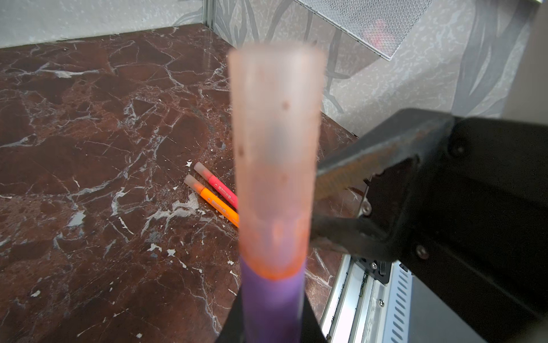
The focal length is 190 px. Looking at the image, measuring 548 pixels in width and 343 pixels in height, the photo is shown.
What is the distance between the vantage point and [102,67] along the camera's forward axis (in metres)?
0.404

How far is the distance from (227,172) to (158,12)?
55.5 cm

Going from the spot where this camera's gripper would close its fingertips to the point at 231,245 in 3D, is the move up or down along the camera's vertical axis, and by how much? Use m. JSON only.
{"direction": "down", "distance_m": 0.054}

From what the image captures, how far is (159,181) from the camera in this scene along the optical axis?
31.1 cm

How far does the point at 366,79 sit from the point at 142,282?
649mm

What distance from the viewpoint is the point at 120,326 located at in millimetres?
210

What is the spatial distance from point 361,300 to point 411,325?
0.087 meters

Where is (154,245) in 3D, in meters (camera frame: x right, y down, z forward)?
(-0.161, 0.094, 0.260)

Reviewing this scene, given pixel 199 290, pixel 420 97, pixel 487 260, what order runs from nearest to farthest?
pixel 487 260 → pixel 199 290 → pixel 420 97

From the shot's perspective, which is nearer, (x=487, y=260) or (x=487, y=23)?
(x=487, y=260)

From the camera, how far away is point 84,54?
41.0 cm

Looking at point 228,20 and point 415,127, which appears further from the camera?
point 228,20

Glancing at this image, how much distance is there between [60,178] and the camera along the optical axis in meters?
0.269

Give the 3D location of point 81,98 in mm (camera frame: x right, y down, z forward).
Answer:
(-348, -121, 349)

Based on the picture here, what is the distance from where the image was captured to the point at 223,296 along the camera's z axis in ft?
0.829

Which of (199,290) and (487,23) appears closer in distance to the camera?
(199,290)

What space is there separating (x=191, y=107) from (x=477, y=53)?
24.84 inches

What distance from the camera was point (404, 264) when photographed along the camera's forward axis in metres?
0.100

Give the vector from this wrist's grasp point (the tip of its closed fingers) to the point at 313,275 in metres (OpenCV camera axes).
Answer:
(0.065, 0.105, 0.213)

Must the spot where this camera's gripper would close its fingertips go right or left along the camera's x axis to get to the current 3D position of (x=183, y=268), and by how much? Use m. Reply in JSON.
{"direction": "left", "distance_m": 0.118}

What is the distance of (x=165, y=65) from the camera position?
1.563 feet

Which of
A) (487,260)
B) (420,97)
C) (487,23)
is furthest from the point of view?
(420,97)

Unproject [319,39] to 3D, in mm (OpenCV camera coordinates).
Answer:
(136, -358, 563)

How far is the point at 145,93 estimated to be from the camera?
405mm

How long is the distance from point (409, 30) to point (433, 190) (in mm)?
494

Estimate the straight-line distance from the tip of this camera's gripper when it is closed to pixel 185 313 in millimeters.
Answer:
206

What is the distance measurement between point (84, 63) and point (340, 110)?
0.655 meters
